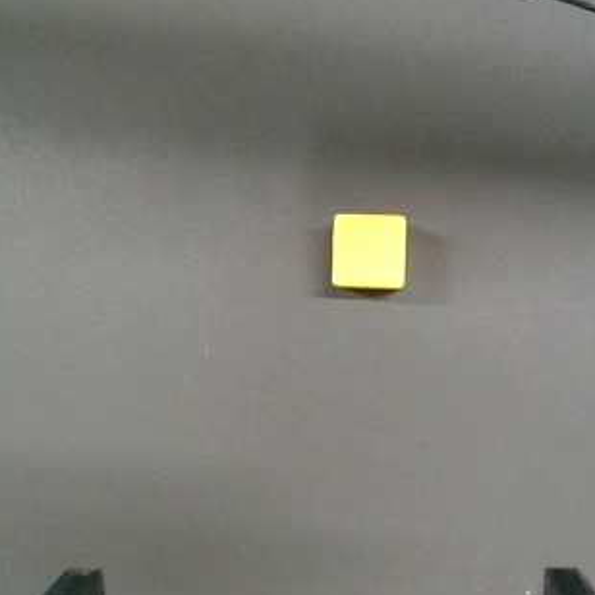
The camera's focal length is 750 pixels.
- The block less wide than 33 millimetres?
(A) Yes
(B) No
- (B)
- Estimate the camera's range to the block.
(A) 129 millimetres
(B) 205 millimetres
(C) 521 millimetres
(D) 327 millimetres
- (C)
